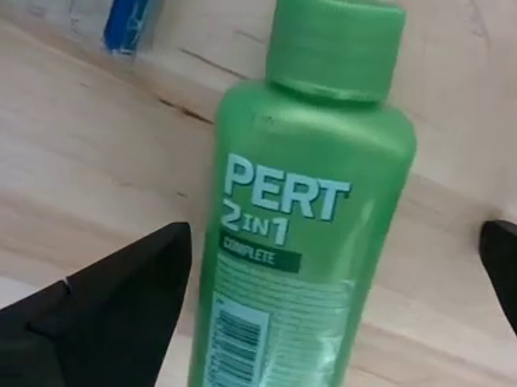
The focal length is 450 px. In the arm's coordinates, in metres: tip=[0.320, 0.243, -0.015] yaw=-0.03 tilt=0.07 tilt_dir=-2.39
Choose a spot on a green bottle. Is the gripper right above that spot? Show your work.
Green bottle: pixel (288, 221)
Where the gripper would land: (351, 246)
Offset right in the image ≈ -0.013 m
Offset up in the image ≈ 0.022 m
Image right, in the arm's axes = (cos(yaw), sin(yaw)) = (cos(-0.03), sin(-0.03)) = (1.000, -0.030)
Image up, in the arm's axes = (-sin(yaw), cos(yaw)) = (0.030, 1.000)
Move = offset right · image right + offset up · image up = -0.013 · (1.000, -0.030) + 0.022 · (0.030, 1.000) = (-0.012, 0.022) m
Goal = tip + move = (0.320, 0.243) + (-0.012, 0.022) = (0.308, 0.265) m
Distance to move = √((-0.012)² + 0.022²) = 0.025 m
Lined up (within 0.02 m)? 0.025 ≥ 0.02, so no
